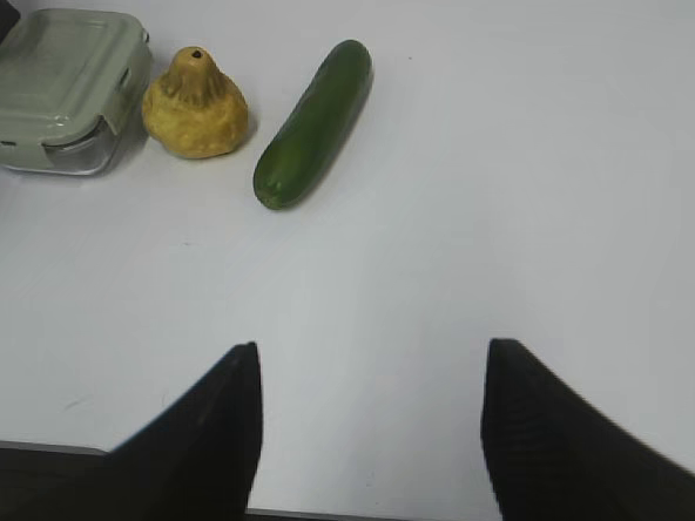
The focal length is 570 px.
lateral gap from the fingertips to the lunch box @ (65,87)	left by 20.3 cm
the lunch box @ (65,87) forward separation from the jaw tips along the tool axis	31.5 cm
